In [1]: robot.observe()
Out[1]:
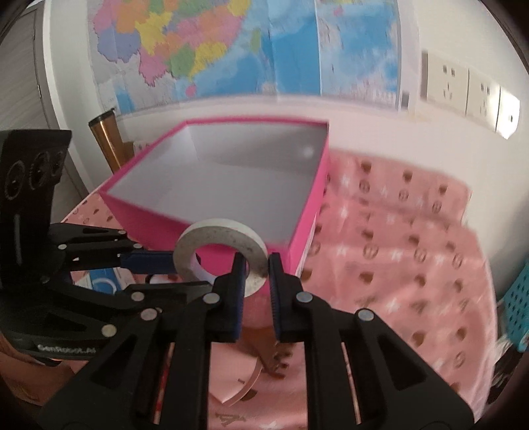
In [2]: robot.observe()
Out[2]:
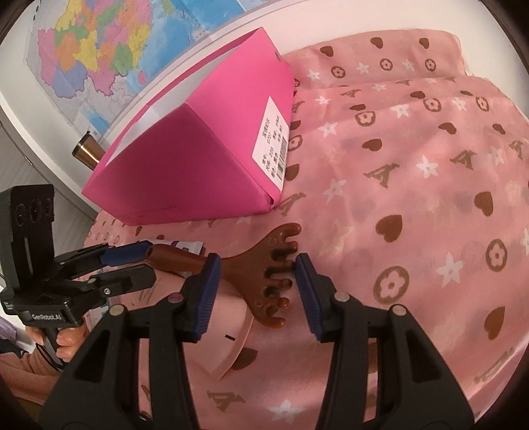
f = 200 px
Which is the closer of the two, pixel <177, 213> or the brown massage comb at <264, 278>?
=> brown massage comb at <264, 278>
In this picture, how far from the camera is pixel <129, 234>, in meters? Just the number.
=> 0.28
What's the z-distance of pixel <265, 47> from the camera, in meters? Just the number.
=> 0.18
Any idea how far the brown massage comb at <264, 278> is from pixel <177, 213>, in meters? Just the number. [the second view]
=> 0.13
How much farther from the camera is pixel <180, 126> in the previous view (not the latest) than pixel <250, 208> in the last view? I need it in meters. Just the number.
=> 0.22
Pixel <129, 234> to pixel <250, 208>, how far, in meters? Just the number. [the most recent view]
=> 0.24
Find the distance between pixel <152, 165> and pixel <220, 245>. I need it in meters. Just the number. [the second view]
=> 0.09
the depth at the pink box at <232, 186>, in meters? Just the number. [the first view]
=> 0.37
